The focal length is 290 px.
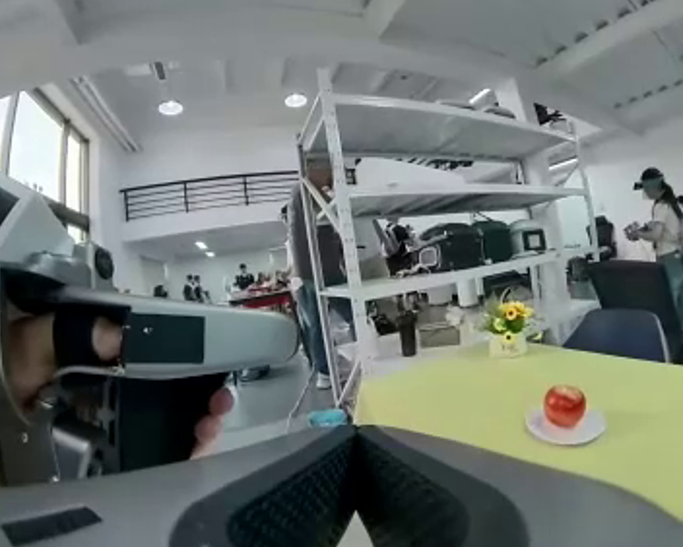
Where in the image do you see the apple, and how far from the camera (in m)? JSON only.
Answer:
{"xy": [563, 406], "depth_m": 0.412}

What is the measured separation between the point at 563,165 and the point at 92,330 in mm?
6452

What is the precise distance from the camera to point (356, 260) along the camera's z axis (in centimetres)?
115.0

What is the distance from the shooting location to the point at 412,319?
131.8cm

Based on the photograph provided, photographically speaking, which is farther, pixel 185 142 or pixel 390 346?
pixel 185 142

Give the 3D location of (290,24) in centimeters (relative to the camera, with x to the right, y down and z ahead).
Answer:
(-35.3, -164.7, 159.9)

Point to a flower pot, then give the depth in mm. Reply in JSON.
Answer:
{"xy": [509, 324], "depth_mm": 824}

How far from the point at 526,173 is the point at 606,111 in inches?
99.06

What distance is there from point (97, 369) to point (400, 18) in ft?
8.536

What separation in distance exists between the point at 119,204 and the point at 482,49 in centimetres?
744.2

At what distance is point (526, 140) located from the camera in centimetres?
180.5

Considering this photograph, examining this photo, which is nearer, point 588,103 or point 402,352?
point 402,352

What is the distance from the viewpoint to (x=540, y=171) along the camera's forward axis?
2190mm

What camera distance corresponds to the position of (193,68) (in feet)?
14.808

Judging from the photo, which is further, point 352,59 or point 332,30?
point 352,59

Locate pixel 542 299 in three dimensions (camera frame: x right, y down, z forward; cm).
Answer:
(174.2, 21.9, 222.4)

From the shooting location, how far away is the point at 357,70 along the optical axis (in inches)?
196.44

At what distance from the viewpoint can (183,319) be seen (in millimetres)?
110

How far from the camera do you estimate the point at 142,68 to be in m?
4.136
